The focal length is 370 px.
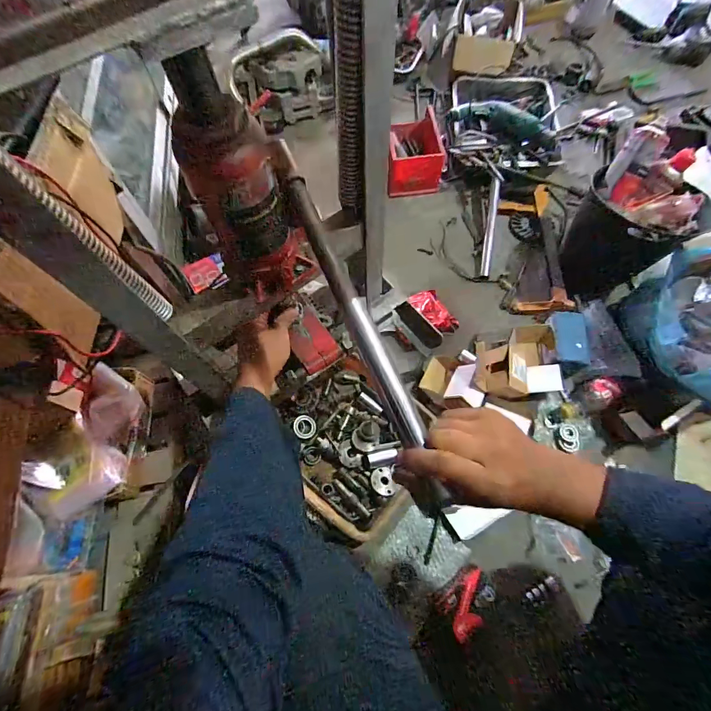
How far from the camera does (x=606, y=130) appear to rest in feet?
3.617

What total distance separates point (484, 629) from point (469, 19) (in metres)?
1.593

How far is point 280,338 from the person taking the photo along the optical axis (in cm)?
51.6

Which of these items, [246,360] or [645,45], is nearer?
[246,360]

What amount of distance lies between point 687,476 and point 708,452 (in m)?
0.063

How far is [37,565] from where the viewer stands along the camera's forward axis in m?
0.542

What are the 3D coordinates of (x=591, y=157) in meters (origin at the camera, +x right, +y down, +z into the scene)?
(0.689, -0.579, 1.077)

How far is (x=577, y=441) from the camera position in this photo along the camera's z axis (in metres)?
0.731

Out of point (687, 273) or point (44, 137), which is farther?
point (687, 273)

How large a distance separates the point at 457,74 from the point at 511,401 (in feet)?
3.397

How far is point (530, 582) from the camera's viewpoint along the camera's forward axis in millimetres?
634

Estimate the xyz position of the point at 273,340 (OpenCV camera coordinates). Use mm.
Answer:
(-113, -20, 507)

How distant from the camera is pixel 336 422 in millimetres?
758

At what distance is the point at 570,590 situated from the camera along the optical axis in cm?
65.2

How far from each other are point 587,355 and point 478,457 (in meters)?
0.613

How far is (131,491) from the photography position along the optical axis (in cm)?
59.9

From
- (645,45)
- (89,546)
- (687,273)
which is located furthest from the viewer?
(645,45)

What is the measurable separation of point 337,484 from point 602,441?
1.743 ft

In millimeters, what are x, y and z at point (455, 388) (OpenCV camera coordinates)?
(197, 65, 729)

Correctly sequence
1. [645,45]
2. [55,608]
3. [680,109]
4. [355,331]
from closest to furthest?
1. [355,331]
2. [55,608]
3. [680,109]
4. [645,45]

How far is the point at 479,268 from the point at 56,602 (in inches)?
38.57

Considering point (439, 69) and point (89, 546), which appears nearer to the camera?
point (89, 546)

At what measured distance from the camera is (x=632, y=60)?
138.6cm
